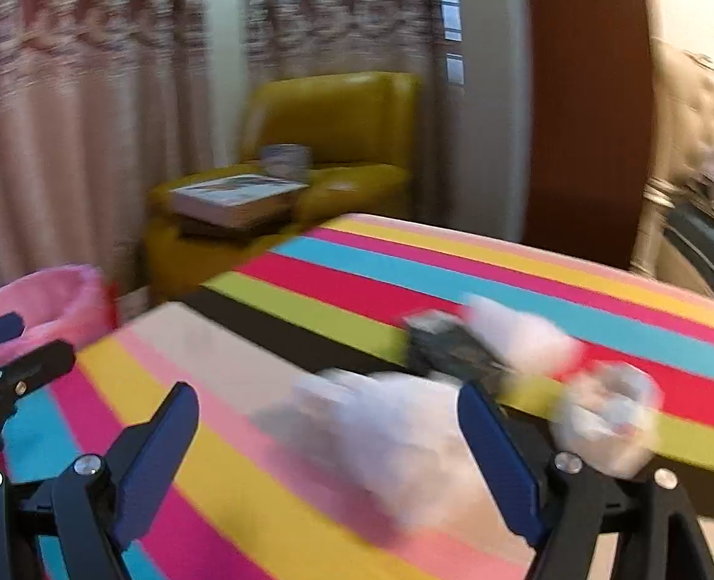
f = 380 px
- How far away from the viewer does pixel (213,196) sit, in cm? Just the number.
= 110.2
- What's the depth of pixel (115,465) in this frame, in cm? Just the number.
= 6.8
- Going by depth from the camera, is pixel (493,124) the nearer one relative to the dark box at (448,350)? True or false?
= false
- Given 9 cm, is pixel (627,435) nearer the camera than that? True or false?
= false
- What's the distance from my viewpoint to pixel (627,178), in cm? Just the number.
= 57.3
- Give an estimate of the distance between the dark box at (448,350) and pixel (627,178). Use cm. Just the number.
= 62.2
